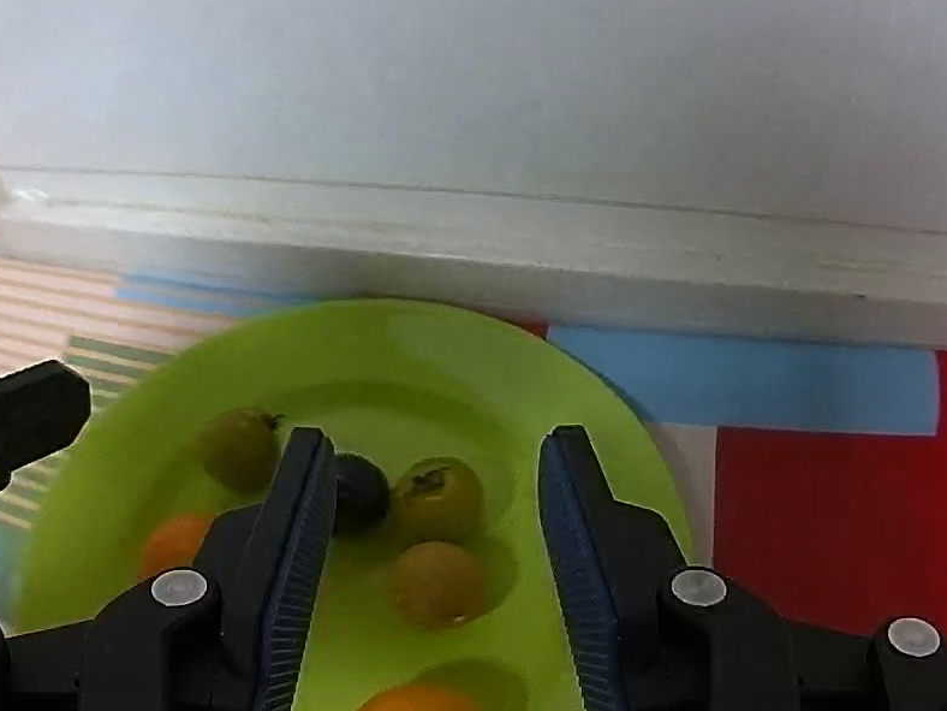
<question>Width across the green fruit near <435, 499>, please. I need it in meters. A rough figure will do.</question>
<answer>0.03</answer>
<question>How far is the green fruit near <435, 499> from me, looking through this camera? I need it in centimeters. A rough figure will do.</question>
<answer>21</answer>
